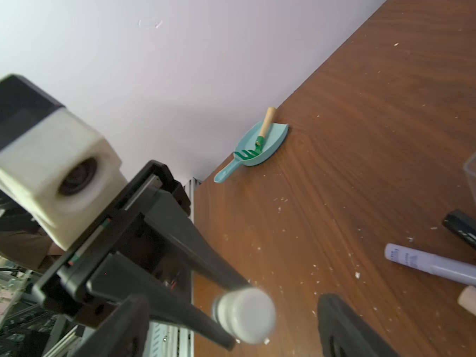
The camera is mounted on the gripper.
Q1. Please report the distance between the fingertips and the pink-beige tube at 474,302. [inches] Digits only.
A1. 9.1

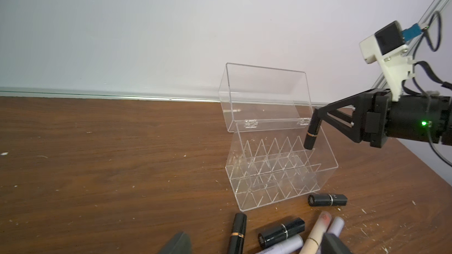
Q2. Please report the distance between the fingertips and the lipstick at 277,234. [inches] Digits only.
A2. 7.8

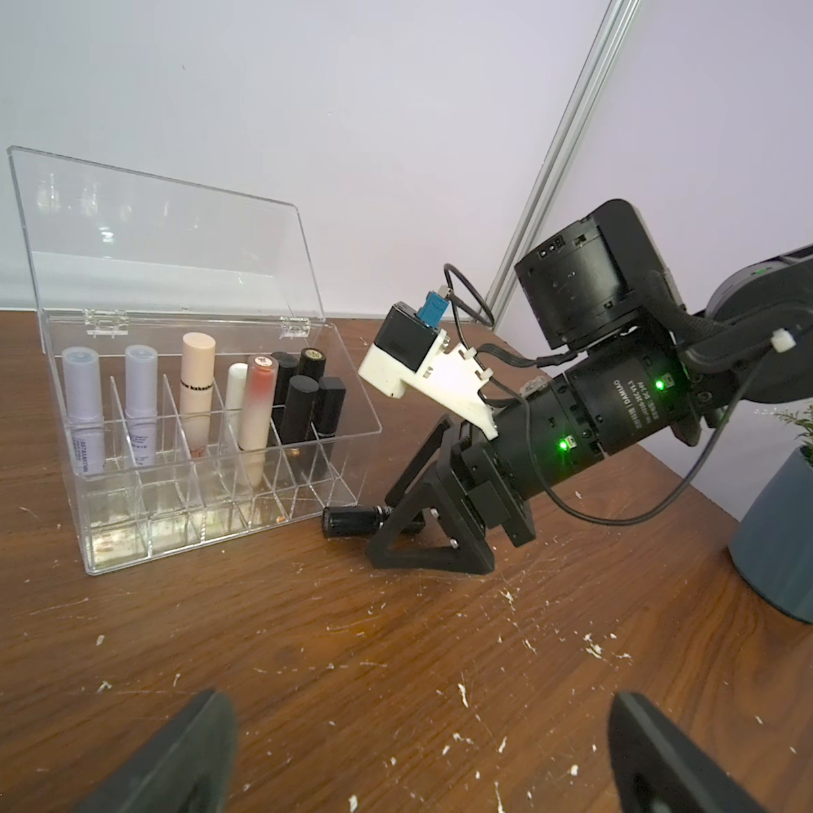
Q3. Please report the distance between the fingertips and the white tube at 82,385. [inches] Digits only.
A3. 10.3

